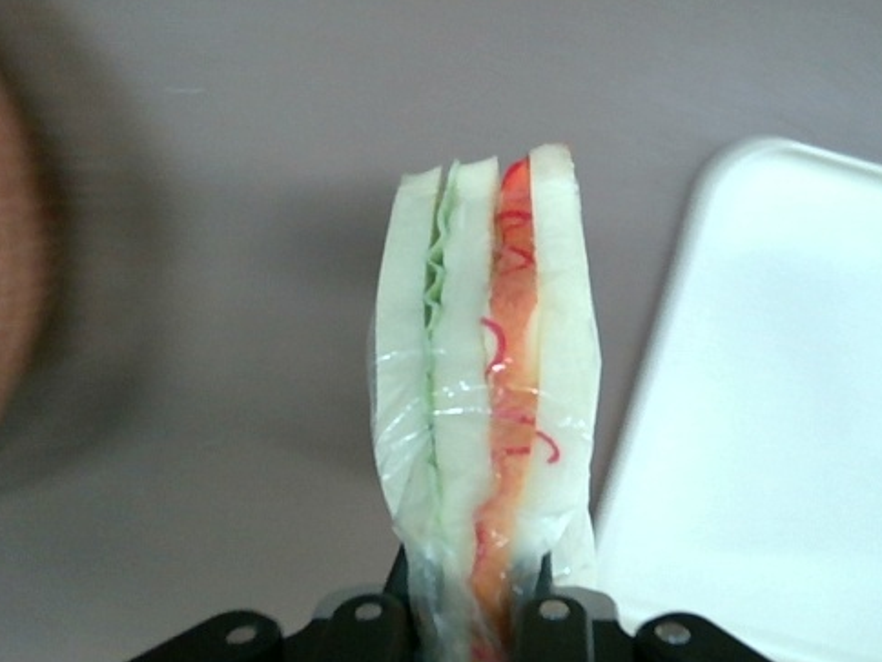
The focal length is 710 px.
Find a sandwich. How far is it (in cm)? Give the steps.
Location: (487, 407)
Opposite edges: (374, 448), (593, 448)
Size in pixels = 593 - 374 = 219 px
True size ≈ 4.4 cm
Depth = focal length × true size / size in pixels = 710 × 4.4 / 219 = 14.3 cm
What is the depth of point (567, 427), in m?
0.143
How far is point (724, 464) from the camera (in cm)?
36.2
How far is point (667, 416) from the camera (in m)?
0.358
